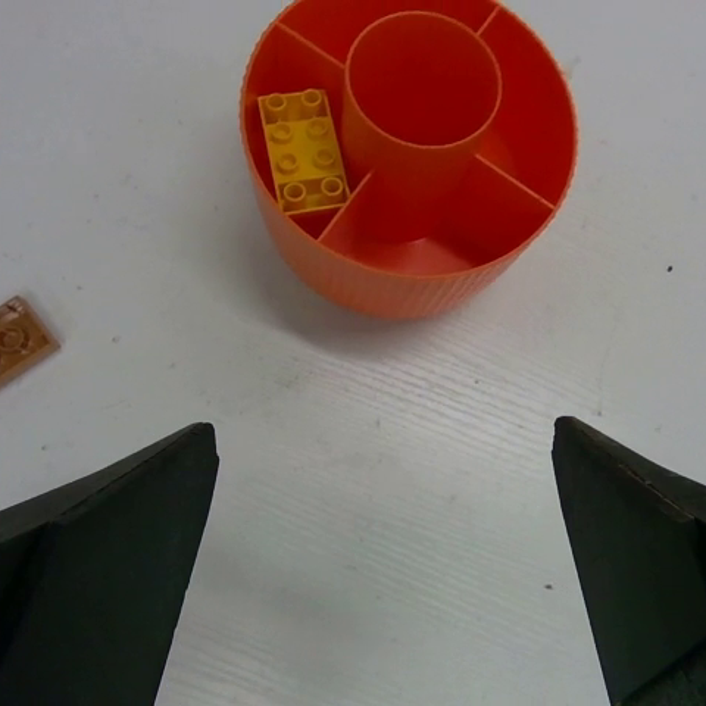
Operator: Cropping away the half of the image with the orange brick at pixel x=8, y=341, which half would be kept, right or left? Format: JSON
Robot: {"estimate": "right"}
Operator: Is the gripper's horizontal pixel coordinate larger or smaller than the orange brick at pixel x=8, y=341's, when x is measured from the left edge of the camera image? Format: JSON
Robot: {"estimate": "larger"}
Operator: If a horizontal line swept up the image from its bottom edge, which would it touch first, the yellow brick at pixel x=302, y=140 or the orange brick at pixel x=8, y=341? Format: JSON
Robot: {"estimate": "the orange brick"}
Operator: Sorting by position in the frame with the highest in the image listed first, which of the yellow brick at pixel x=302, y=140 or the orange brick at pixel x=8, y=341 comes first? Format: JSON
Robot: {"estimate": "the yellow brick"}
